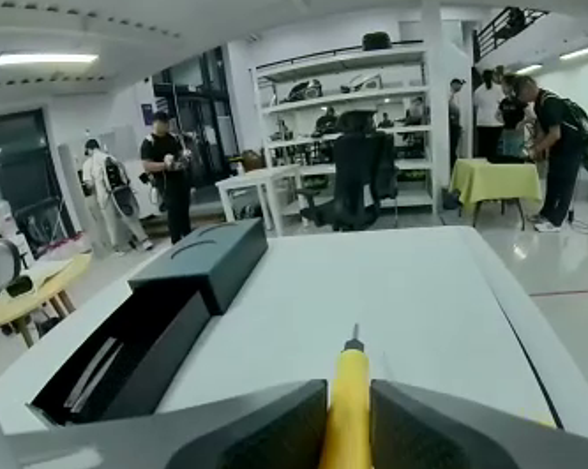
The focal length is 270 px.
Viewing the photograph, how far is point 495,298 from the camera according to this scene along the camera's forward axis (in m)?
0.27

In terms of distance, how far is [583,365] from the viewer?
0.69m

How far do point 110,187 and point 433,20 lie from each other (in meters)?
4.82

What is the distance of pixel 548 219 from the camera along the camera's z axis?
2.00 meters

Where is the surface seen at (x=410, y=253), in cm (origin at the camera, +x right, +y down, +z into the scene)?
(20.3, 3.1, 43.5)

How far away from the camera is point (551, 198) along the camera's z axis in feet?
6.29

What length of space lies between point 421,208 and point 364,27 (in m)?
6.74

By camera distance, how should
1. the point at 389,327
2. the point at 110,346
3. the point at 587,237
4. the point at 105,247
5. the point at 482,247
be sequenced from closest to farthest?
the point at 389,327
the point at 110,346
the point at 482,247
the point at 587,237
the point at 105,247

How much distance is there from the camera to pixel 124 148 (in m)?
4.39

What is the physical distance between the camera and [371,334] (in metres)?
0.28

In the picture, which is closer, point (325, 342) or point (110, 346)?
point (325, 342)

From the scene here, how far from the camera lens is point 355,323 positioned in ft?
0.99

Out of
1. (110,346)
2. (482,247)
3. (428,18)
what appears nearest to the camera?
(110,346)

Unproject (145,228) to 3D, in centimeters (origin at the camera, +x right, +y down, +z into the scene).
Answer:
(-258.8, -13.0, 454.0)

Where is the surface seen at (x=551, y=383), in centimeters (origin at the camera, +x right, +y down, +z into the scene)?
(21.9, 13.0, 14.2)

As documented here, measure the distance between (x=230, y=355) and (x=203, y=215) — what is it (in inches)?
168.29

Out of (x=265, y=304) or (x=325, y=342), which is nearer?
(x=325, y=342)

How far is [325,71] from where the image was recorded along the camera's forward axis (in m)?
3.04

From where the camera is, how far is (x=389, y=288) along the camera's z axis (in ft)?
1.15

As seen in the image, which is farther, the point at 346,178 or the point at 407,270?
the point at 346,178

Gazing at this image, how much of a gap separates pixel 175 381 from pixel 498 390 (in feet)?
1.07

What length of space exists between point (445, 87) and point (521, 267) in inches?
91.47

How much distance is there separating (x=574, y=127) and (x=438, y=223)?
1.69m
